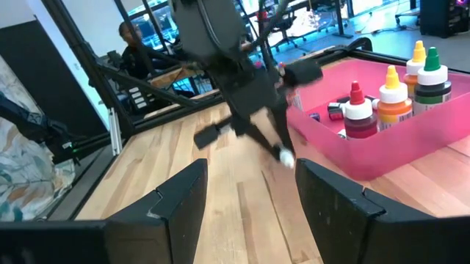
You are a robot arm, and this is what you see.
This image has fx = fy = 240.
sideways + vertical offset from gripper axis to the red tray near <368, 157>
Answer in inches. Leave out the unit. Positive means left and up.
(-5.5, -2.6)
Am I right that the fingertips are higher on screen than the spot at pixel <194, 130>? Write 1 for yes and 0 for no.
0
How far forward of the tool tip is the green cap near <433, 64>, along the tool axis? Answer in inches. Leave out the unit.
7.3
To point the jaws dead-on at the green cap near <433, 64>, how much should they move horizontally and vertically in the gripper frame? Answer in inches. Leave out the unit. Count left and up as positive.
(-8.5, 1.3)
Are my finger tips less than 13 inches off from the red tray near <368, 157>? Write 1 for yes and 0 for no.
1
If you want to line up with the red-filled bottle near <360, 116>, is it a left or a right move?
right
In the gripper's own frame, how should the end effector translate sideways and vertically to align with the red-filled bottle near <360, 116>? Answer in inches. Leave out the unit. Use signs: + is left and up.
(-5.3, -0.9)
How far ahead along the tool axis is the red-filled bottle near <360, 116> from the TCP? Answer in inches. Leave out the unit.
6.6
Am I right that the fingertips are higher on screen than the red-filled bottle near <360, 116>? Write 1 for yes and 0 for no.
0
